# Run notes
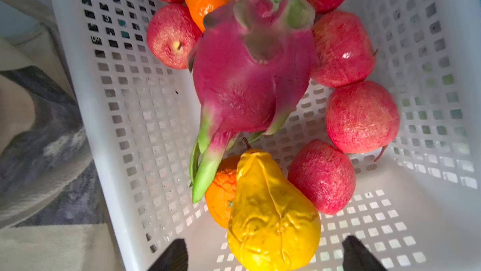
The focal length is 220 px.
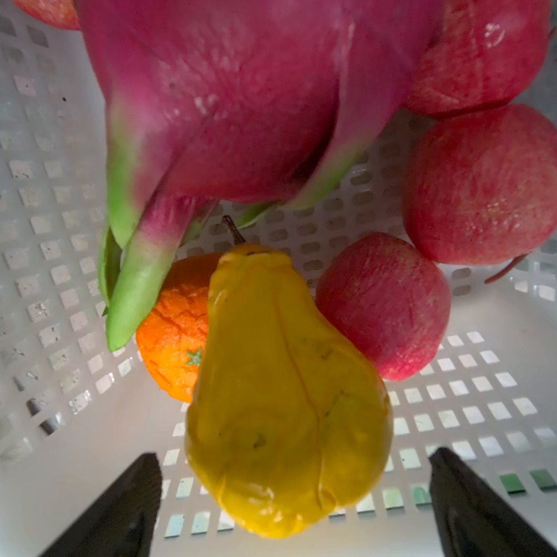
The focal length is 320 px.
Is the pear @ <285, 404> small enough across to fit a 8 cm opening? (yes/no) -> Yes.
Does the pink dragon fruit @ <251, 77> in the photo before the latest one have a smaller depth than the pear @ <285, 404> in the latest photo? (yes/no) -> No.
